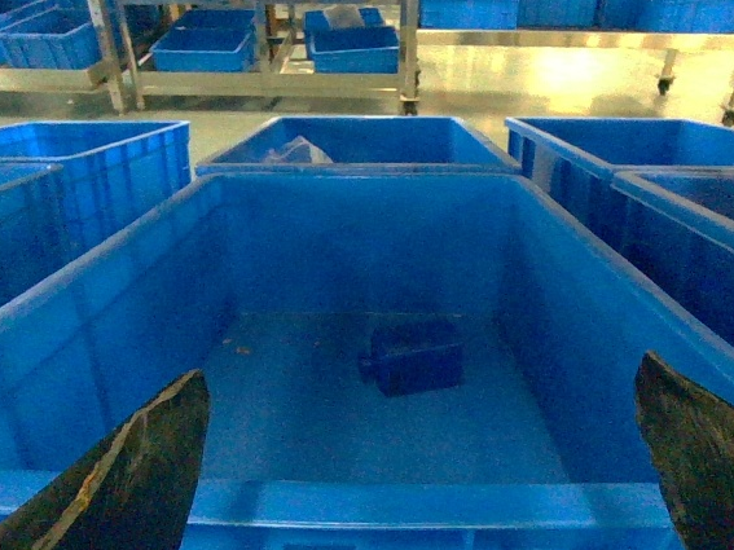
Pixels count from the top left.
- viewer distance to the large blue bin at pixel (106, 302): 310 mm.
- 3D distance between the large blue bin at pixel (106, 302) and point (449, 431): 255 mm.
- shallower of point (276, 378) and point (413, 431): Point (413, 431).
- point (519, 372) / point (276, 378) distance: 213 mm.
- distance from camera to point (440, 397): 432 mm.
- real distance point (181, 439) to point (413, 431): 335 mm.
